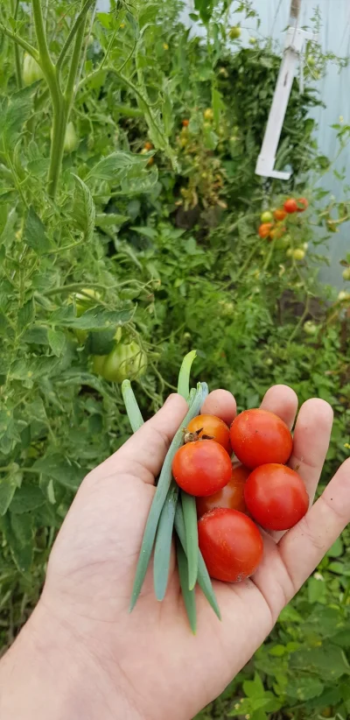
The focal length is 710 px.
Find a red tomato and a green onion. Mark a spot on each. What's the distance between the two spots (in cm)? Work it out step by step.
Red tomato: at (229, 544), depth ≈ 30.3 cm
Green onion: at (164, 542), depth ≈ 29.4 cm
Gap across the image ≈ 2.8 cm
Depth gap = 30.3 - 29.4 = 0.9 cm
Straight-line distance = √(gap across the image² + depth gap²) = √(2.8² + 0.9²) = 2.9 cm
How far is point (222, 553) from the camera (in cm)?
30.3
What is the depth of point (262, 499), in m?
0.32
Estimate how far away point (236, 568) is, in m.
0.30
